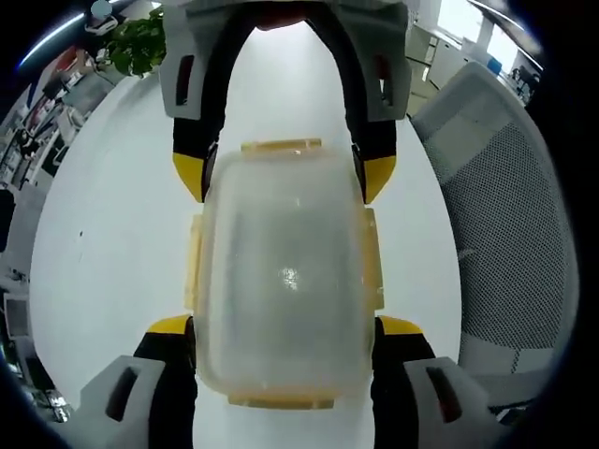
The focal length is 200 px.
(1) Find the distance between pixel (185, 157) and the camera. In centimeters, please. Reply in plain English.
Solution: Looks like 9.5 cm.
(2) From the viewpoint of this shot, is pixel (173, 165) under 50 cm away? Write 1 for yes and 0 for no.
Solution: 1
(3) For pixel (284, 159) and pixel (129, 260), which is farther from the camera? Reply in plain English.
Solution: Pixel (129, 260) is more distant.
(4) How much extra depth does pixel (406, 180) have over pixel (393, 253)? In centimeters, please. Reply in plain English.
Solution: My estimate is 3.0 cm.
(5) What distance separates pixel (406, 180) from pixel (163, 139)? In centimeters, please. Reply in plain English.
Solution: Looks like 38.1 cm.
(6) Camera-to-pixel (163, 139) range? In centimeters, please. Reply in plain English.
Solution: Close to 26.5 cm.
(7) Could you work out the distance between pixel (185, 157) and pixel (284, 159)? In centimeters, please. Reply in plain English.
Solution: Somewhere around 8.2 cm.
